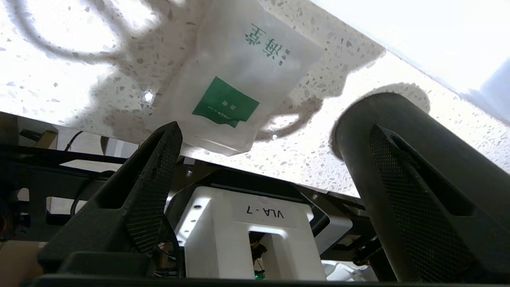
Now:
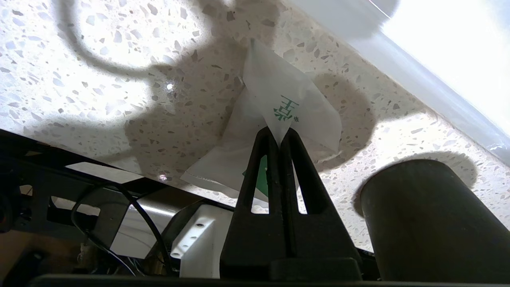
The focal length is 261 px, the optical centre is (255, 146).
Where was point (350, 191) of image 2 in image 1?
[326, 134]
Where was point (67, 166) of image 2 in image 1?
[61, 164]
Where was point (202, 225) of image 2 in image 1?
[200, 206]
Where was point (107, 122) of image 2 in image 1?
[100, 92]
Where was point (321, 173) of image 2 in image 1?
[297, 119]
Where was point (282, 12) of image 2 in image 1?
out of view
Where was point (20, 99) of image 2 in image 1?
[18, 78]
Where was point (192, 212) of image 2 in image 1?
[188, 196]
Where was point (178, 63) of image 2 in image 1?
[157, 24]
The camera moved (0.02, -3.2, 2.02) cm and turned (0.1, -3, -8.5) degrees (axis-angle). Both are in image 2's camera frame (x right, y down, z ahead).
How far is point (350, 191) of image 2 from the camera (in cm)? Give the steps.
Match in image 1: (326, 134)
Lens distortion: small
With the camera's turn undone = (326, 134) rotated by (-0.1, 3, 8.5) degrees = (342, 146)
Disparity in y = 146 - 191 = -45 px
Pixels from centre = 146 - 146 = 0 px
Depth = (focal length * move down - pixels from centre * move ahead) / disparity = (261 * (-3.2) - 0 * 2.02) / (-45) = (-835.2 - 0) / (-45) = -835.2 / (-45) = 18.6 cm
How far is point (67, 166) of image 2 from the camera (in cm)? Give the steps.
Match in image 1: (61, 164)
Lens distortion: small
With the camera's turn undone = (61, 164) rotated by (-0.1, 3, 8.5) degrees = (81, 137)
Disparity in y = 137 - 166 = -29 px
Pixels from centre = 137 - 146 = -9 px
Depth = (focal length * move down - pixels from centre * move ahead) / disparity = (261 * (-3.2) - (-9) * 2.02) / (-29) = (-835.2 - (-18.18)) / (-29) = -817.02 / (-29) = 28.2 cm
